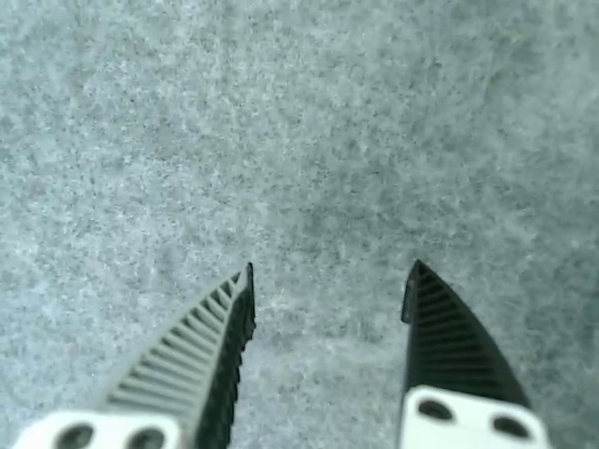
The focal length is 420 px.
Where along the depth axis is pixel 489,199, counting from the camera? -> Approximately 15.0 centimetres.
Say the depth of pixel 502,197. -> I'd say 15.0 centimetres.
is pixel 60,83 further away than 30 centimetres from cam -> No
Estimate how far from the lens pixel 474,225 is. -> 15.2 centimetres.
